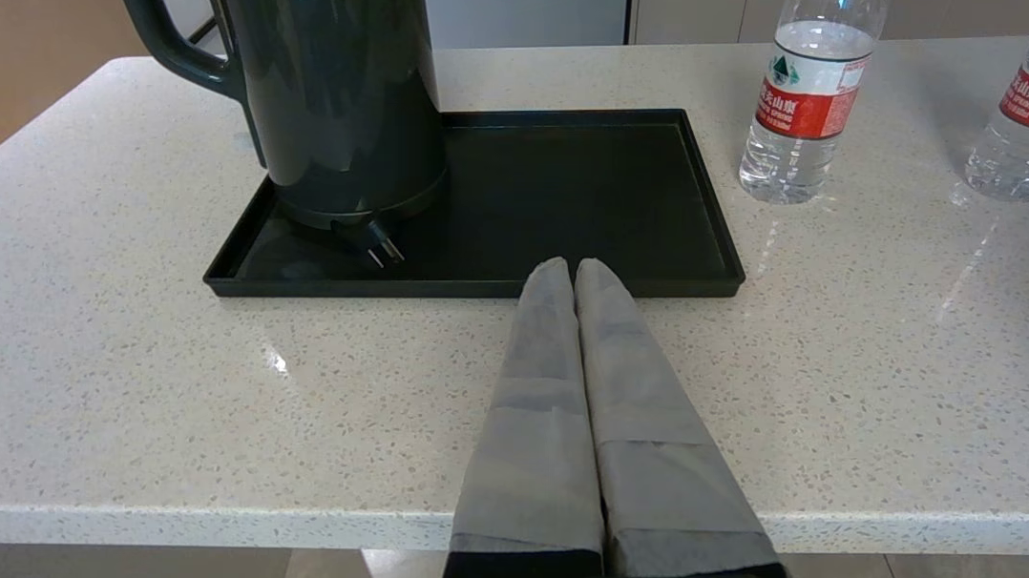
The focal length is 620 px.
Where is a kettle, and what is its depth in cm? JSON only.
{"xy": [325, 69], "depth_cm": 38.3}
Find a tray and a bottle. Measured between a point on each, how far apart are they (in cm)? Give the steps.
Tray: pixel (578, 183), depth ≈ 49.8 cm
Bottle: pixel (833, 13), depth ≈ 38.0 cm
Offset across the image ≈ 16.8 cm
Depth offset = 49.8 - 38.0 = 11.8 cm
Total distance = √(offset across the image² + depth offset²) = √(16.8² + 11.8²) = 20.5 cm
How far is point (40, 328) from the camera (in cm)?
40.4
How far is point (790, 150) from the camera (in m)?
0.44
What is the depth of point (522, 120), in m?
0.57
